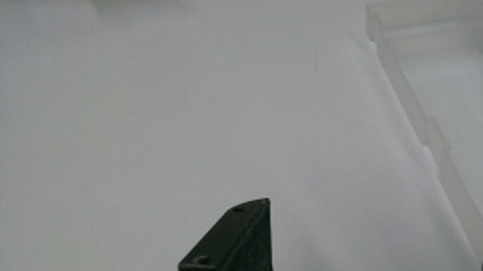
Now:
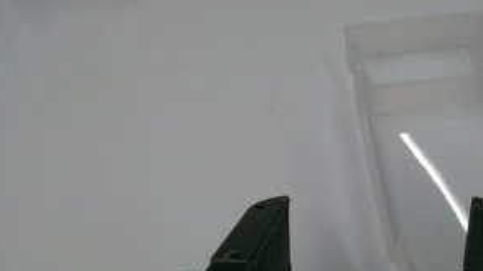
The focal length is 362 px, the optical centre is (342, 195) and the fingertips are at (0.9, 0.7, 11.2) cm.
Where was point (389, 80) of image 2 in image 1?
[402, 34]
